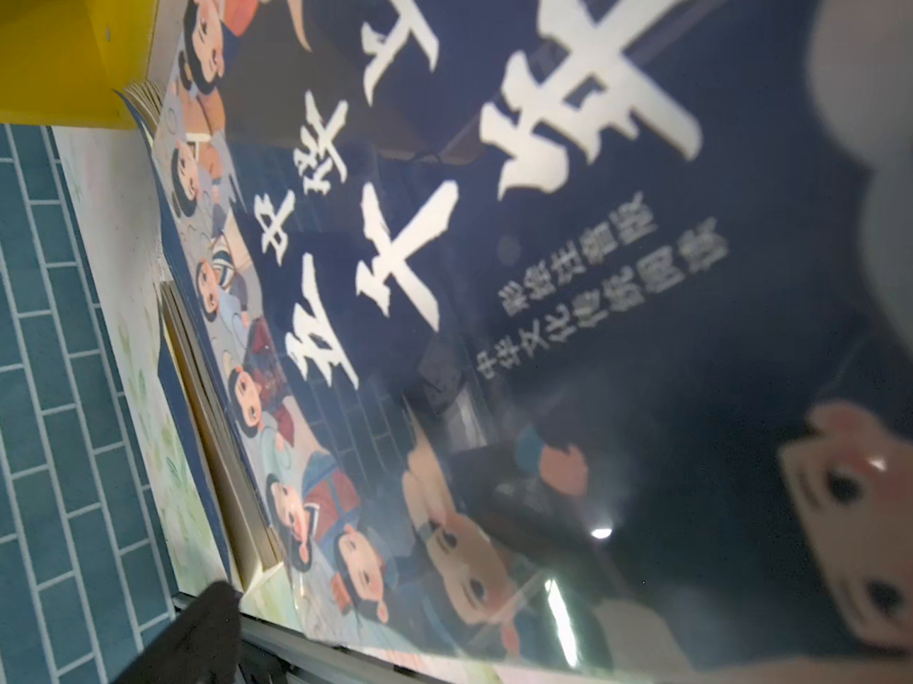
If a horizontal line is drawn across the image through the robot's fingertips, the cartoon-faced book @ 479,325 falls above it.
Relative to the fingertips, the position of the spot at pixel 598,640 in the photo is lower.
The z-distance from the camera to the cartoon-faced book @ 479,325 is 7.9 cm.
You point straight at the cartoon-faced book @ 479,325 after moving 0.8 cm right and 5.2 cm up.
